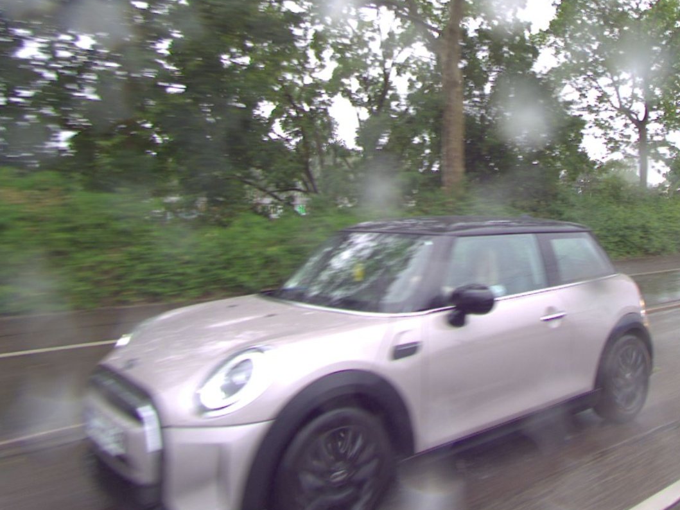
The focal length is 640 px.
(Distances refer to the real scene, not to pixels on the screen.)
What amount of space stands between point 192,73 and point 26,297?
4.69 metres

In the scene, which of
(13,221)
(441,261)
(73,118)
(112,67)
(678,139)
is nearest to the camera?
(441,261)

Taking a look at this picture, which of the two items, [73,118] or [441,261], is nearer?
[441,261]

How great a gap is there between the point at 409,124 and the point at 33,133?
7.22 meters

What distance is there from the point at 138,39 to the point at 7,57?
5.97ft

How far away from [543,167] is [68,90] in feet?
34.0

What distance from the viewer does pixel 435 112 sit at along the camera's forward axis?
14130mm

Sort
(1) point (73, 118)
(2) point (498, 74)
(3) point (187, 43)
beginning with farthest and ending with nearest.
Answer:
(2) point (498, 74)
(1) point (73, 118)
(3) point (187, 43)

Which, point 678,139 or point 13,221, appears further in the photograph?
point 678,139

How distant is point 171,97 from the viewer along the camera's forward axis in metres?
13.3

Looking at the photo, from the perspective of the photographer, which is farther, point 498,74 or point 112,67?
point 498,74

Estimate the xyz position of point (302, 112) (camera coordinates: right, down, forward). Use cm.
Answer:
(-116, -453, 2095)

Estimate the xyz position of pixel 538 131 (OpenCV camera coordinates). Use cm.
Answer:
(468, -276, 1433)

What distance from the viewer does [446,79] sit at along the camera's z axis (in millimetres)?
13908

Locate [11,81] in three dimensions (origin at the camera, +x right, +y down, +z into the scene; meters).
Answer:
(-4.76, -2.48, 9.92)

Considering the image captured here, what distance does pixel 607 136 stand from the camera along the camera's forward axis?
66.9ft

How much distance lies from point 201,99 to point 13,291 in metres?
4.34

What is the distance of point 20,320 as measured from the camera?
26.3 ft

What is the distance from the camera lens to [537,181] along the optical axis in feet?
49.0

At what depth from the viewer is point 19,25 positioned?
1101 cm

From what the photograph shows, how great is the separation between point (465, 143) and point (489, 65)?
190 centimetres

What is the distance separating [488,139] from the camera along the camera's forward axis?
1373 cm

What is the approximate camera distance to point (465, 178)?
1359 centimetres
